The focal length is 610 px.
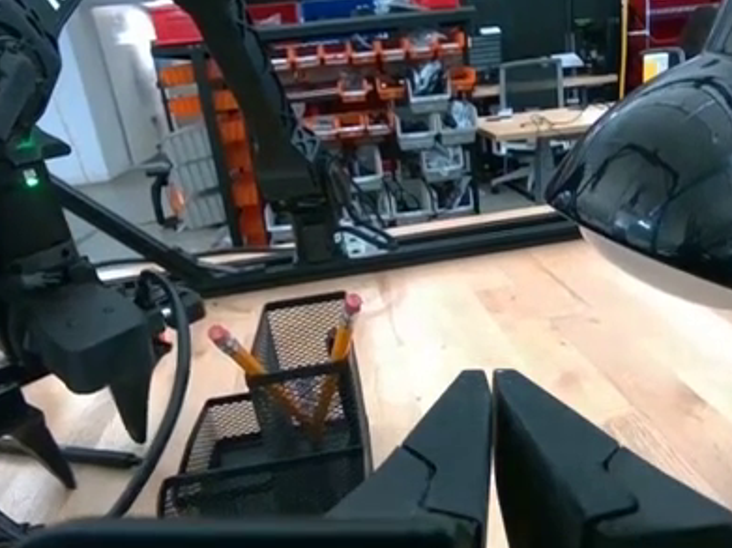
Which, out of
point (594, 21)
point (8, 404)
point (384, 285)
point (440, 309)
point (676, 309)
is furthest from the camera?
point (594, 21)

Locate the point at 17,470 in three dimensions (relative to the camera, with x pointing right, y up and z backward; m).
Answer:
(-0.237, -0.135, -0.432)

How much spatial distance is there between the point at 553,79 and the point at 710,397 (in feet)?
10.98

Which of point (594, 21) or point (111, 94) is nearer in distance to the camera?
point (594, 21)

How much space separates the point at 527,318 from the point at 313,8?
2334 mm

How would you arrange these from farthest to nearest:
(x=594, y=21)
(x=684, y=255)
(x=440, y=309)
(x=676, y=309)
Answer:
1. (x=594, y=21)
2. (x=440, y=309)
3. (x=676, y=309)
4. (x=684, y=255)

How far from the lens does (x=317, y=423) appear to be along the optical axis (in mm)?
326

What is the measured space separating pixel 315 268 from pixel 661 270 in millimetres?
518

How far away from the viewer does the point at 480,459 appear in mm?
69

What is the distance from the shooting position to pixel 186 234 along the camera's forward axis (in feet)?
9.85

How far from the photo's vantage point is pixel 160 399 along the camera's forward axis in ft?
1.60

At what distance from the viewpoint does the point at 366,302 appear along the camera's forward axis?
2.067 feet

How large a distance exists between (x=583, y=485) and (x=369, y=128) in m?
2.23

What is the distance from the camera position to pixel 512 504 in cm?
8.3

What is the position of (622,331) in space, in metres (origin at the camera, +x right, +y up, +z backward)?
(0.215, -0.049, -0.486)

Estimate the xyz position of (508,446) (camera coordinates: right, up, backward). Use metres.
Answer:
(0.020, -0.024, -0.083)

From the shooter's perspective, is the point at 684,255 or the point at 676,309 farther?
the point at 676,309

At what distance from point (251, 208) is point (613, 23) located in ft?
7.94

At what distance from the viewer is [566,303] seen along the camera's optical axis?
55.4cm

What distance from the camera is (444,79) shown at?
209.3 centimetres

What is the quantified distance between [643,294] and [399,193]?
1823 mm

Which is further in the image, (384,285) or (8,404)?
(384,285)

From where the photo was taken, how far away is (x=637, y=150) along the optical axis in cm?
21.8
